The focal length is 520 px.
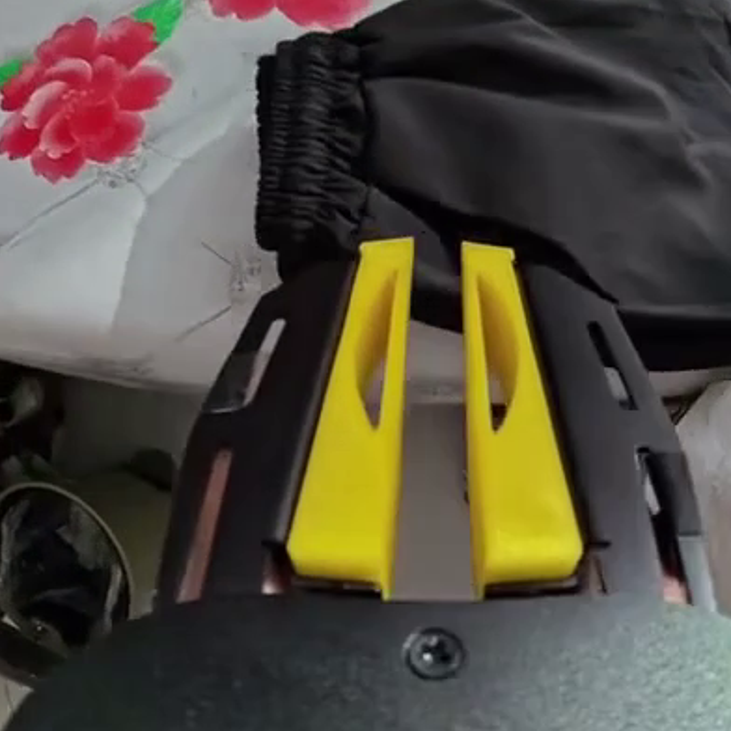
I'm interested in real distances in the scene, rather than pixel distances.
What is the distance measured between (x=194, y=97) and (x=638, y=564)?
0.36 metres

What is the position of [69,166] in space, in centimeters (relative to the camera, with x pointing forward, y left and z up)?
(31.5, 20.8, 12.4)

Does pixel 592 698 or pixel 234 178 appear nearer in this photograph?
pixel 592 698

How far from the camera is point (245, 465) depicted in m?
0.08

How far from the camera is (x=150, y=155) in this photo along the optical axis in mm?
317

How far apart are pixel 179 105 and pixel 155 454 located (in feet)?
3.50

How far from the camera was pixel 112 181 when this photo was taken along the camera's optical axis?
0.32m

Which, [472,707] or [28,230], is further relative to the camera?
[28,230]

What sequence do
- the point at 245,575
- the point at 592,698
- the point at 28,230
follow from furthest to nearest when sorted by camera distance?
the point at 28,230
the point at 245,575
the point at 592,698

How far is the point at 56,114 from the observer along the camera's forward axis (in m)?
0.32

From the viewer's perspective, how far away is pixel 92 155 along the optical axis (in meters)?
0.32

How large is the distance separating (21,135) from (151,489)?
0.89 metres

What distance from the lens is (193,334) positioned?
0.32m

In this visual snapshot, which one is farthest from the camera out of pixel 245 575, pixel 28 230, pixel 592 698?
pixel 28 230

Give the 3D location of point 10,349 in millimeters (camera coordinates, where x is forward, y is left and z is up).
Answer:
(334, 254, -1)

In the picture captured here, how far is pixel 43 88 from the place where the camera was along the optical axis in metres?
0.32

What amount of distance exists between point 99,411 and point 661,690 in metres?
1.39

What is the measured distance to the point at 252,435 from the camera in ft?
0.27

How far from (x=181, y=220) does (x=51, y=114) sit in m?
0.15

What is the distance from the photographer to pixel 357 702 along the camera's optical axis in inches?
2.02

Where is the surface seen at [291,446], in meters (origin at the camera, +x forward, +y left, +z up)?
(0.081, 0.011, -0.013)

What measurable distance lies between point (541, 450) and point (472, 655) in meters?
0.03

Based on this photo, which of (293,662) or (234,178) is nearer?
(293,662)
